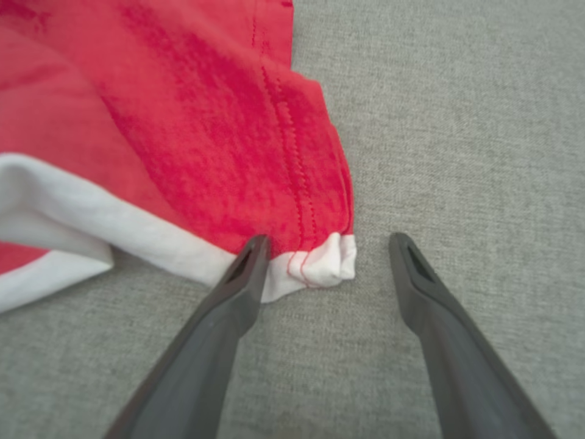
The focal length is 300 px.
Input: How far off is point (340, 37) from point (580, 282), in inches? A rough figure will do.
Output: 6 in
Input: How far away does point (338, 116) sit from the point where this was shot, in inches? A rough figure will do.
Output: 5 in
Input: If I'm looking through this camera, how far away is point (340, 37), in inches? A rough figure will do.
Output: 6 in
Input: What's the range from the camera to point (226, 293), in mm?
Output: 80 mm
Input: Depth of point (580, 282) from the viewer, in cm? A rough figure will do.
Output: 9 cm
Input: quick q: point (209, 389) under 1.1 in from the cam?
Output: no
